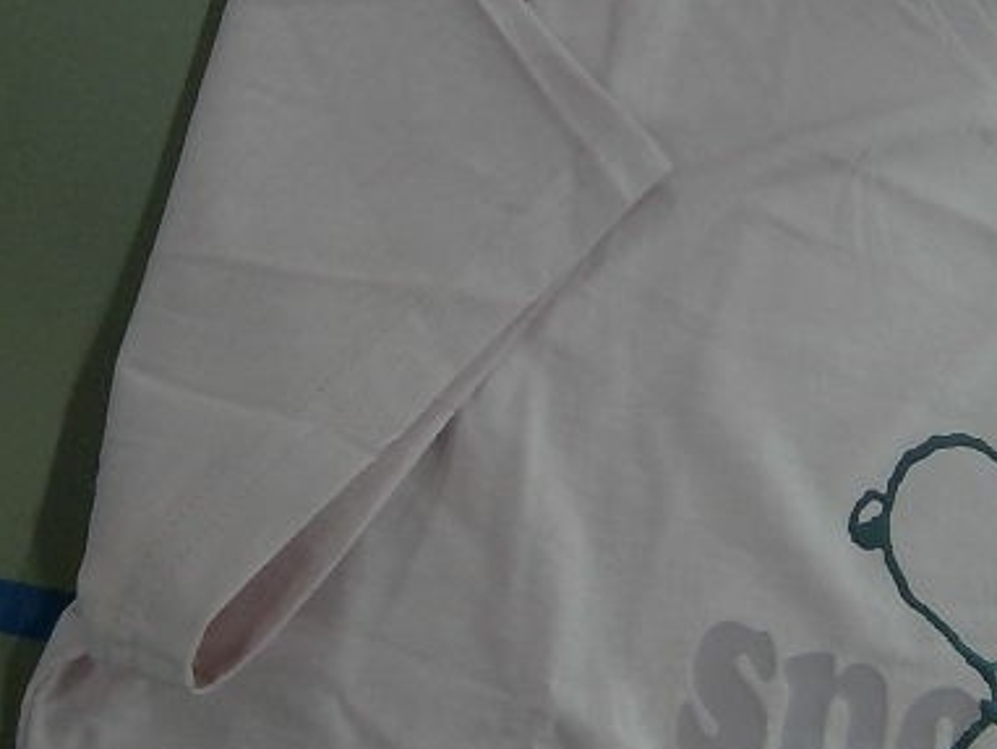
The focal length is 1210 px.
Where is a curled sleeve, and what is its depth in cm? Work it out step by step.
Pixel: (400, 170)
Opposite edges: (180, 165), (561, 282)
Span in the image = √((561 − 180)² + (282 − 165)²) = 399 px
Real span ≈ 9.4 cm
Distance from the camera = focal length × real span / span in the image = 1210 × 9.4 / 399 = 28.5 cm
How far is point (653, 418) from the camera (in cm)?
30.6
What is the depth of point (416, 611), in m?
0.273
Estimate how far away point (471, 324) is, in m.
0.288
